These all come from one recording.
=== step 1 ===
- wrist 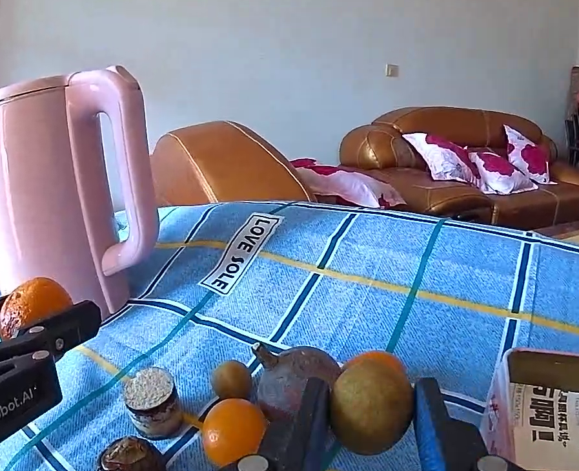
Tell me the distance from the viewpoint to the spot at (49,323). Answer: 14.6 cm.
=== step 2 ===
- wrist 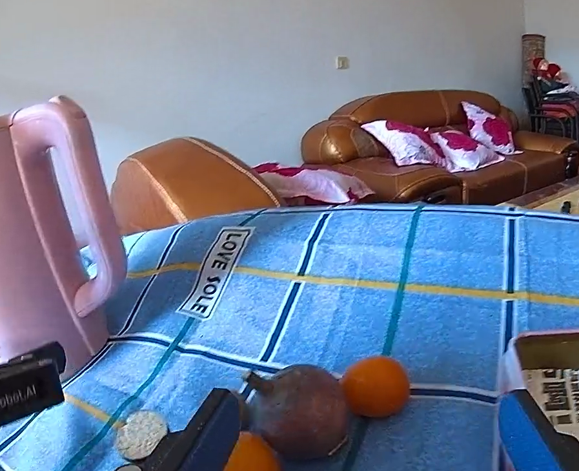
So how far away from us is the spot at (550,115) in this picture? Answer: 293.2 cm.
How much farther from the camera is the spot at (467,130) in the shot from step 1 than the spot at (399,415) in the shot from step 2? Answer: 230.5 cm.
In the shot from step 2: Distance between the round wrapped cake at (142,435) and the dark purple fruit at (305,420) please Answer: 8.8 cm.
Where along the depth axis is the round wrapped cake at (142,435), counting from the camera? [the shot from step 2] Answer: 17.6 cm.
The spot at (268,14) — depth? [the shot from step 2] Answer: 217.5 cm.
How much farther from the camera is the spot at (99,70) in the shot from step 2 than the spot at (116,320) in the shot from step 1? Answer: 148.2 cm.
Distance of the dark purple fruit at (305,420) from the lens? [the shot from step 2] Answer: 16.4 cm.
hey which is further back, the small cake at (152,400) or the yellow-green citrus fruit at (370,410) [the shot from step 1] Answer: The small cake.
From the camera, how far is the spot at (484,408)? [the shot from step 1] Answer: 19.7 cm.
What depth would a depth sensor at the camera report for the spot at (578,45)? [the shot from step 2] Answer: 290.8 cm.
